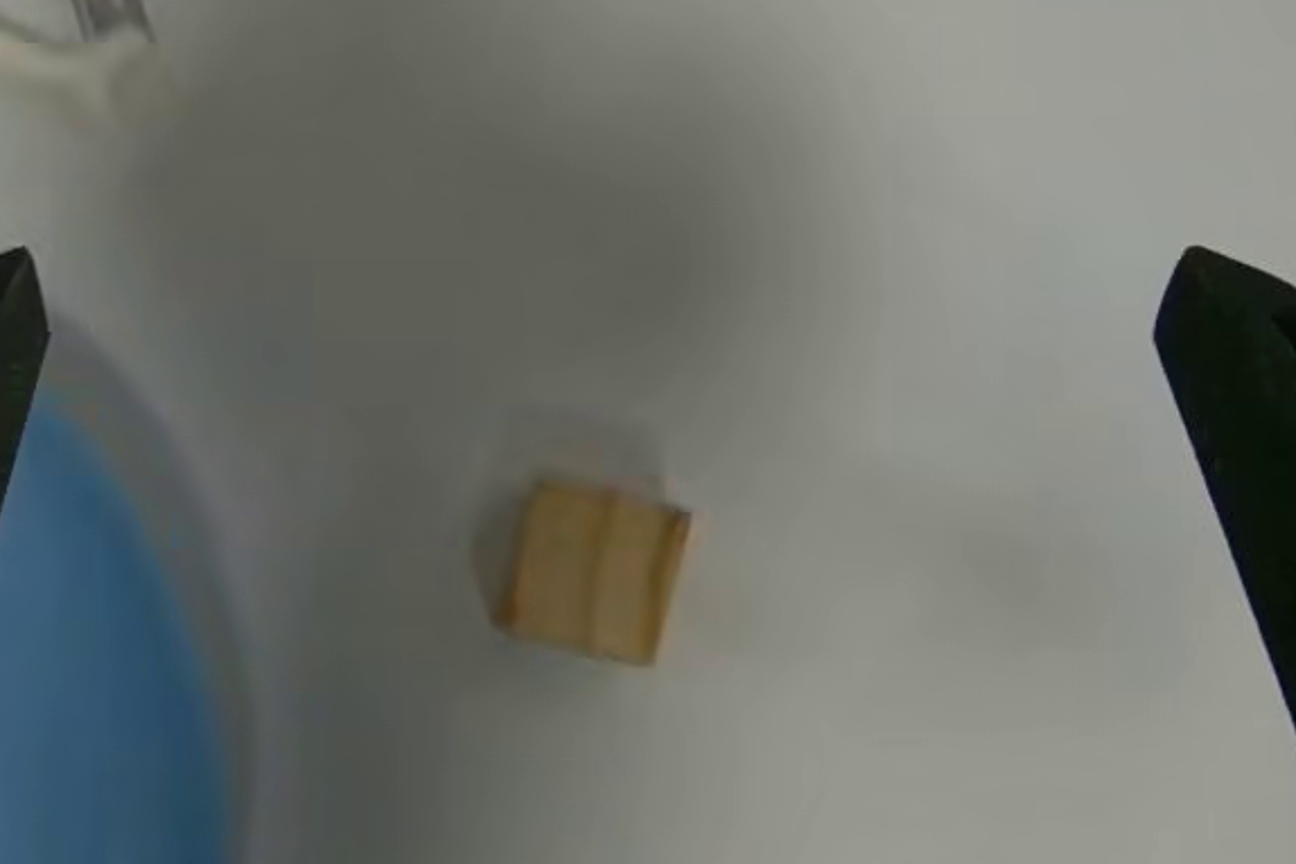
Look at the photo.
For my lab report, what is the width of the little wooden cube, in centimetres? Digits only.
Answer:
2.6
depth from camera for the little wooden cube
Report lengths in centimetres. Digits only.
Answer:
22.8
